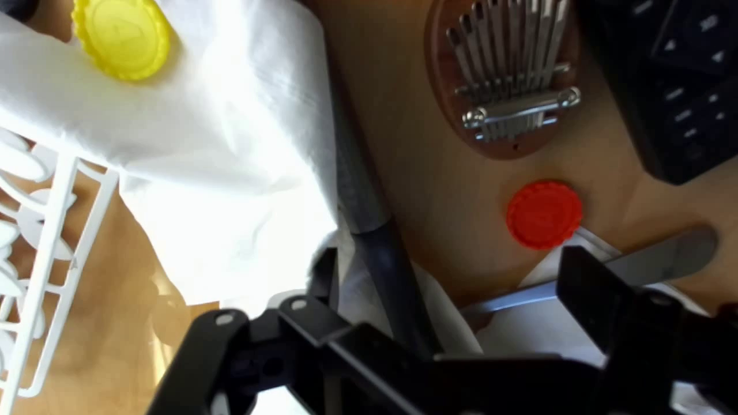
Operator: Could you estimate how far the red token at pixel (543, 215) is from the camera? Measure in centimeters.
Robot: approximately 18.5 cm
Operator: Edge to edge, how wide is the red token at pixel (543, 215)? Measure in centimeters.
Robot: approximately 3.2 cm
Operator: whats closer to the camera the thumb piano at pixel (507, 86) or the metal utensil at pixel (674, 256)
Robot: the thumb piano
